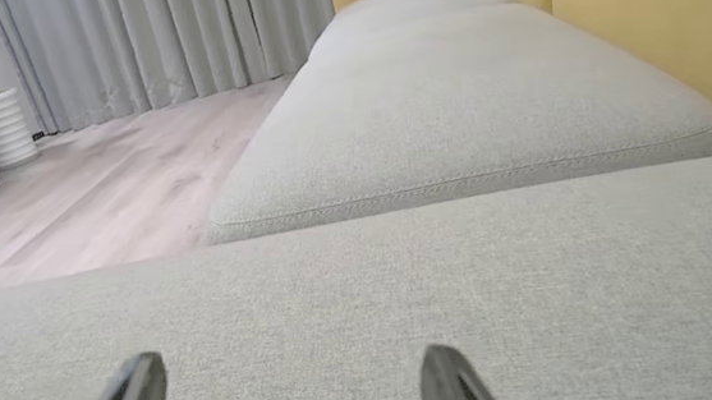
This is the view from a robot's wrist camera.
> How far is the surface at (256, 258) from me, looking through this camera?
A: 17.5 inches
B: 8.4 inches
A
> Tell which is farther away: the surface at (505, 104) or the surface at (453, 15).
A: the surface at (453, 15)
B: the surface at (505, 104)
A
> need distance the surface at (109, 96) to the surface at (557, 30)
A: 86.5 inches
B: 211.3 inches
C: 135.2 inches
C
> Of the surface at (557, 30) and the surface at (109, 96), which sits deeper in the scene?
A: the surface at (109, 96)
B: the surface at (557, 30)
A
> how far away is the surface at (689, 151) from the camera in this shot
A: 24.9 inches
B: 6.2 inches
C: 12.4 inches
A
> distance the surface at (256, 258) and the surface at (505, 104)
A: 15.7 inches
B: 86.4 inches
C: 27.7 inches
D: 48.9 inches
A
> Does the surface at (637, 90) lie beyond 10 inches of the camera?
A: Yes
B: No
A
